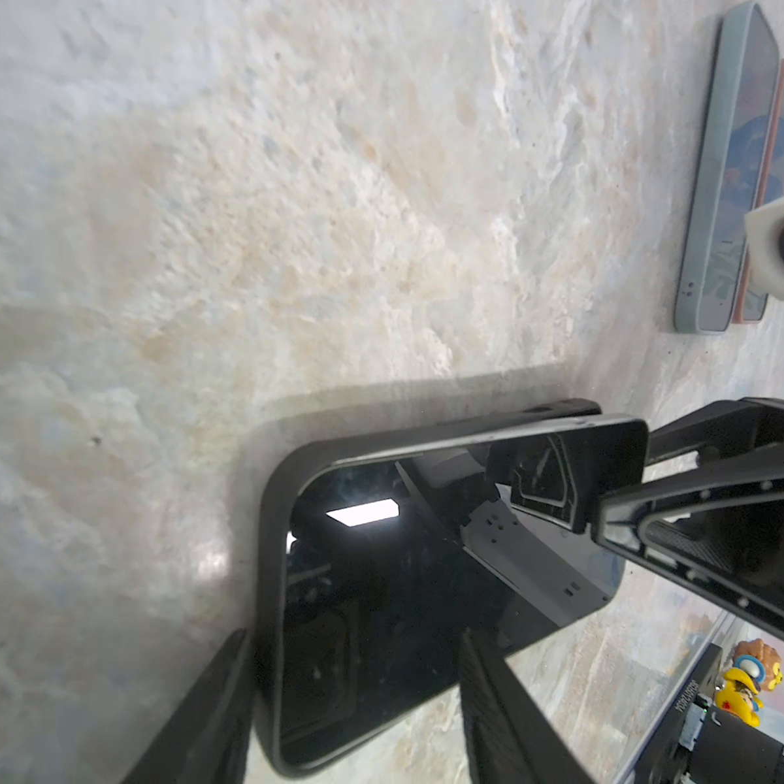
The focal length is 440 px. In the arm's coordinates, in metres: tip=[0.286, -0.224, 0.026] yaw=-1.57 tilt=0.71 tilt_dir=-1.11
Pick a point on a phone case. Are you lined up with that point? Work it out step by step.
Phone case: at (269, 543)
Where the gripper would land if it went straight down: (334, 636)
Gap right in the image ~ -0.013 m
Gap up in the image ~ 0.023 m
Image right, in the arm's axes = (cos(yaw), sin(yaw)) = (cos(-1.57), sin(-1.57)) = (0.001, -1.000)
Image up, in the arm's axes = (-sin(yaw), cos(yaw)) = (1.000, 0.001)
Move = gap right * image right + gap up * image up = -0.013 * (0.001, -1.000) + 0.023 * (1.000, 0.001) = (0.023, 0.013) m
Goal = tip + move = (0.286, -0.224) + (0.023, 0.013) = (0.309, -0.211) m
Length of the move = sqrt(0.023**2 + 0.013**2) = 0.026 m
Lined up (within 0.02 m)? 0.026 >= 0.02, so no
